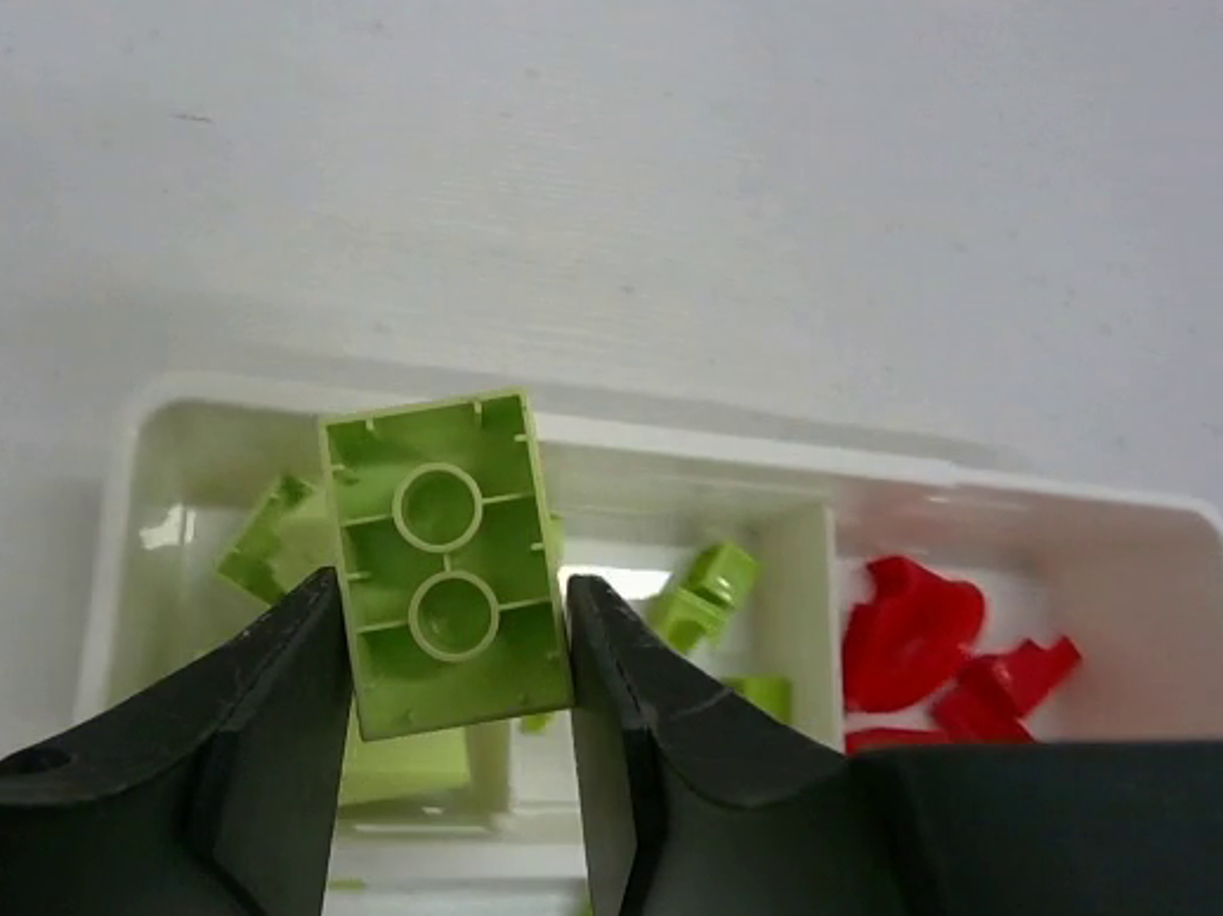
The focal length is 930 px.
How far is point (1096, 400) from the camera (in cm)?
33.7
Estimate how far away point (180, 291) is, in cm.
25.5
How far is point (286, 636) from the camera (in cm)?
11.2
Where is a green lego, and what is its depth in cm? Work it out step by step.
Pixel: (437, 485)
Endpoints: (424, 408), (468, 724)
Size in pixels = sqrt((468 - 424)**2 + (724 - 408)**2) = 319 px
True size ~ 4.6 cm
Distance from the camera = focal length * true size / size in pixels = 930 * 4.6 / 319 = 13.4 cm
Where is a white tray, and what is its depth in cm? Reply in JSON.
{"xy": [1129, 572], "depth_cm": 28.2}
